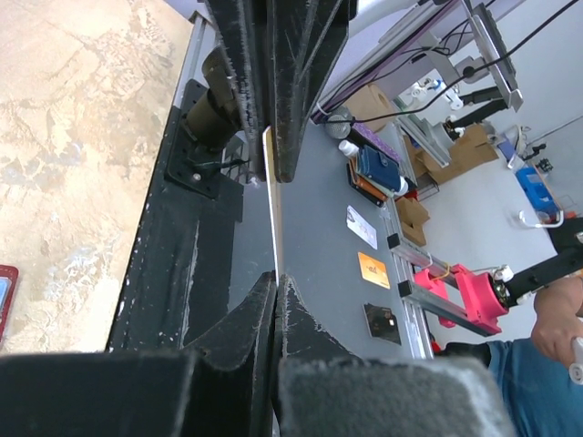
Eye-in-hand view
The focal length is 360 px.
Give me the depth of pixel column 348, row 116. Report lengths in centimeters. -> 80.7 centimeters.
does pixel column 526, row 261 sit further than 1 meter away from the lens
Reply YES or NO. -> YES
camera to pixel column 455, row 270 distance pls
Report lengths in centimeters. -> Its depth is about 91.7 centimeters.
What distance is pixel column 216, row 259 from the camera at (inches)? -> I'd say 16.1 inches.
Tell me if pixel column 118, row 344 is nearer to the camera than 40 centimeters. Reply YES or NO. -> YES
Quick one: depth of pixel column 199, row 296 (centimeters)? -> 37.0 centimeters from the camera.
